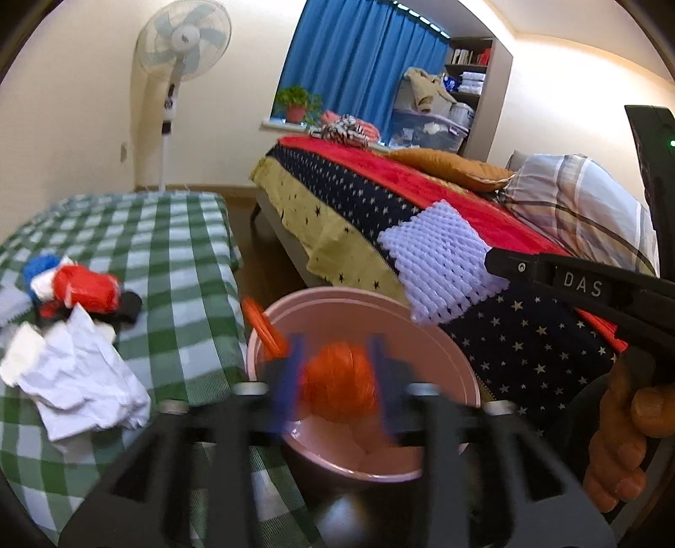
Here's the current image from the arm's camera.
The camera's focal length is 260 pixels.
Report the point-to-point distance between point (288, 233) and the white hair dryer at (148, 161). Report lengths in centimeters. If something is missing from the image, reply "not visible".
not visible
